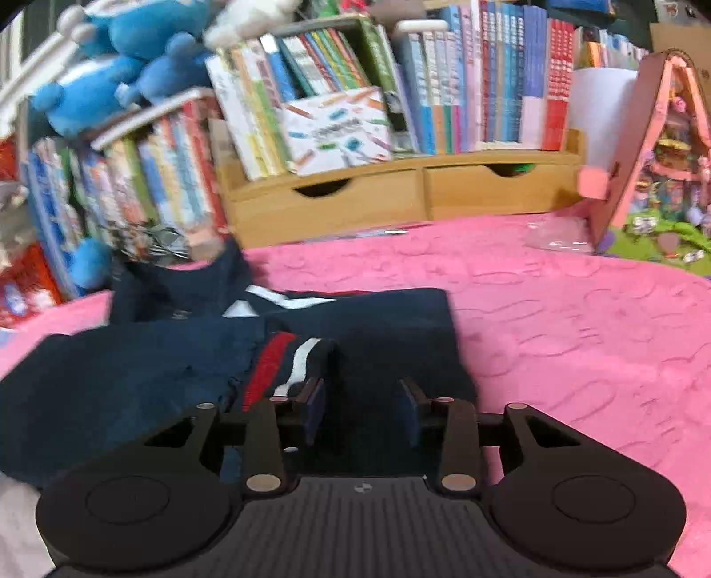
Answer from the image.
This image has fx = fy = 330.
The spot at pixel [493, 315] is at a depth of 0.241 m.
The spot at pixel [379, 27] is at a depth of 0.318 m.
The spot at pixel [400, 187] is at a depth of 0.383 m.
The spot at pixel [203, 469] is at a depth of 0.056 m.
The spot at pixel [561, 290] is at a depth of 0.251 m.
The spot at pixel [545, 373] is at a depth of 0.185 m.
